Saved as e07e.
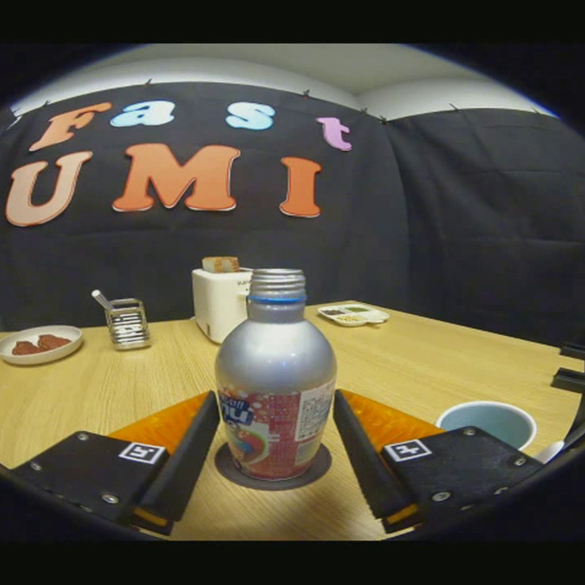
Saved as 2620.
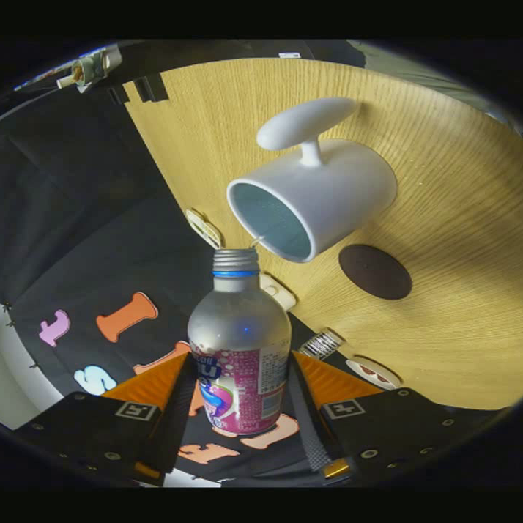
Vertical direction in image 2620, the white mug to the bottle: down.
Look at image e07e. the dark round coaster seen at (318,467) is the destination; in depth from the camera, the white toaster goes closer
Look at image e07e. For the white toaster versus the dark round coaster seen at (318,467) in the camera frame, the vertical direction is up.
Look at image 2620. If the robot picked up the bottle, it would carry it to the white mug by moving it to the right in the frame.
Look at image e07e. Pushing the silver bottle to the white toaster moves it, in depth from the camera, farther
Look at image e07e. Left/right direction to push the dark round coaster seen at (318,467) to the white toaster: left.
